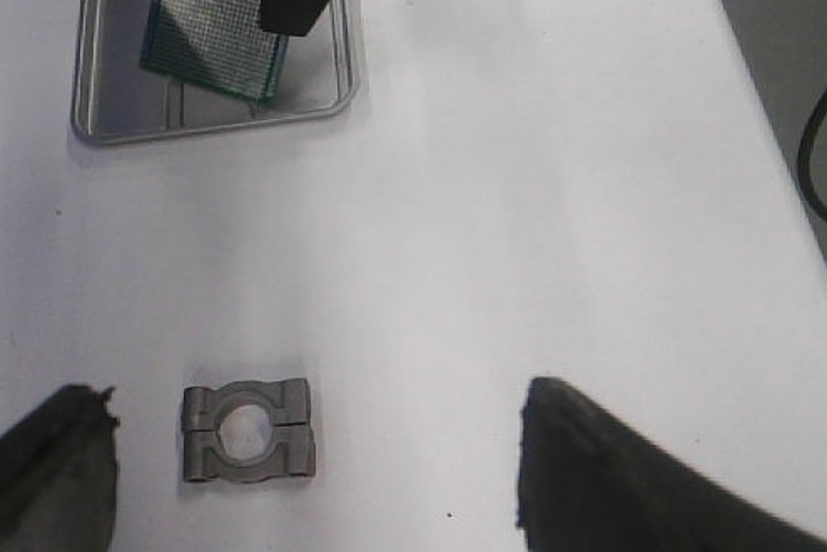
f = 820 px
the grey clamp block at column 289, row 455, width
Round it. Close to 2 in.
